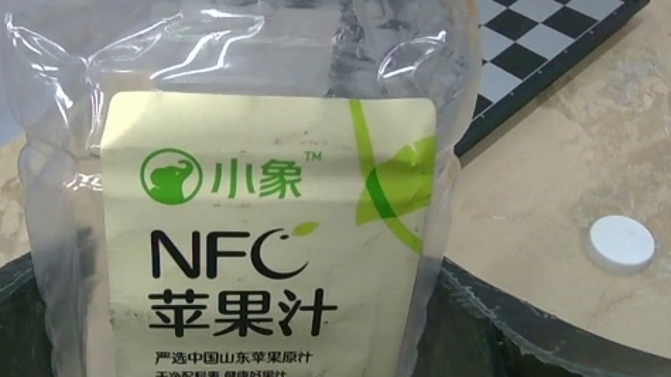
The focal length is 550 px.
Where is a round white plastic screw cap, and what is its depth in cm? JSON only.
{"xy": [622, 243], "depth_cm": 36.4}
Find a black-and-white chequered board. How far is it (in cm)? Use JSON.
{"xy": [547, 13], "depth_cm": 50.6}
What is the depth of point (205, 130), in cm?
8.1
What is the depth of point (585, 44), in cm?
47.3
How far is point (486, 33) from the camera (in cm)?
50.2
